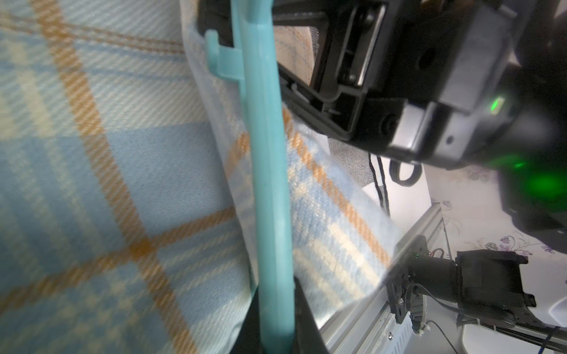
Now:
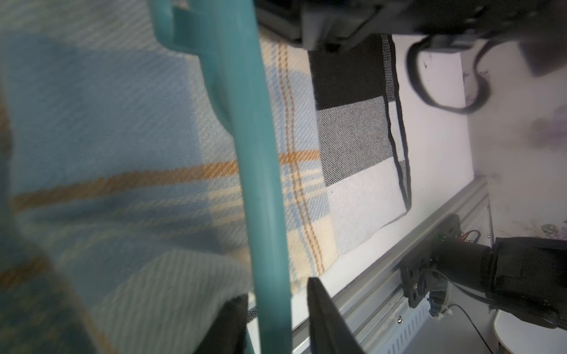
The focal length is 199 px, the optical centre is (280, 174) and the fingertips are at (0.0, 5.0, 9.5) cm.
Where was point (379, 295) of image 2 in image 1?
[371, 312]
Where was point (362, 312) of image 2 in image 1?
[359, 329]
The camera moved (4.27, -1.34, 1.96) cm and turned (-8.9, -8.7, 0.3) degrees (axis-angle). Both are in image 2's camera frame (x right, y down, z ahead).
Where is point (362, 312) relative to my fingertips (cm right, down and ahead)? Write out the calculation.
Match in image 1: (359, 329)
Lens distortion: small
Corrected for the turn = (359, 329) rotated by (8.9, 8.7, -0.3) degrees = (387, 293)
Parallax in x = 387 − 362 = 25 px
Pixels from centre = 387 − 280 = 107 px
Depth = (focal length × move right − pixels from centre × move ahead) ÷ parallax = (199 × 4.27 − 107 × 1.96) ÷ 25 = (849.73 − 209.72) ÷ 25 = 640.01 ÷ 25 = 25.6 cm
Right of the camera ≈ 10.7 cm
Down from the camera ≈ 16.7 cm
Offset = (right, down, depth) − fingertips = (10.7, 16.7, 25.6) − (0.0, 5.0, 9.5) = (10.7, 11.7, 16.1) cm
Would the fingertips close on that exact spot? no
